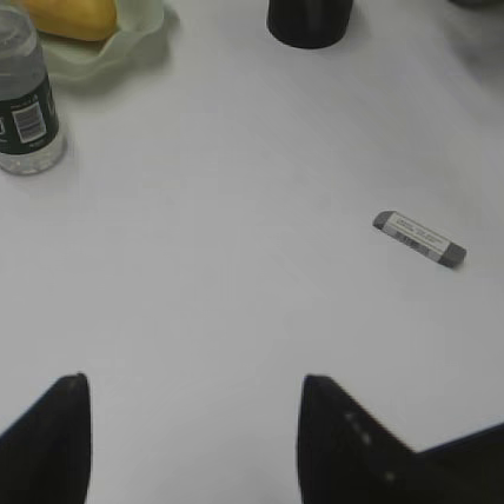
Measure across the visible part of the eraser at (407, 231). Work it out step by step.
Physical size ≈ 6.5 cm
Edge pixels: (378, 215), (461, 262)
Apparent size = √((461 − 378)² + (262 − 215)²) = 95 px
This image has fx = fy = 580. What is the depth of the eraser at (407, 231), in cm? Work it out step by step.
Distance = focal length × physical size / apparent size = 580 × 6.5 / 95 = 39.7 cm
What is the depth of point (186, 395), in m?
0.361
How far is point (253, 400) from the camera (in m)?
0.359
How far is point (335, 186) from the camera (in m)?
0.457
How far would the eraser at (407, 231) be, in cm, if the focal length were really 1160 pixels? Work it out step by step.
Distance = focal length × physical size / apparent size = 1160 × 6.5 / 95 = 79.4 cm
